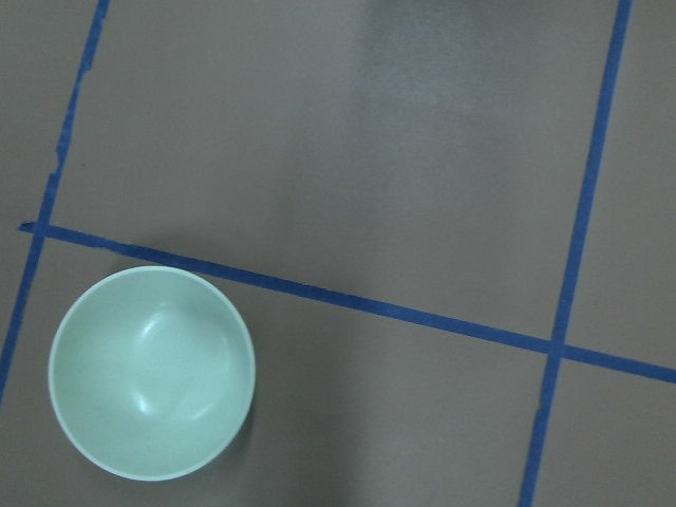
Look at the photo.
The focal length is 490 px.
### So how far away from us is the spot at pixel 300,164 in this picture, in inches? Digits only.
14.5

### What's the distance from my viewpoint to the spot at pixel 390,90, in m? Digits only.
0.370

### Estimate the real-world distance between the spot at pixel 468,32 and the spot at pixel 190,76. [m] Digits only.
0.216

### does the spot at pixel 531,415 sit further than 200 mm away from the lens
Yes.

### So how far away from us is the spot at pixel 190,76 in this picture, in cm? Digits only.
37.9

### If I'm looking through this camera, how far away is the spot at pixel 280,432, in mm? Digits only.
356

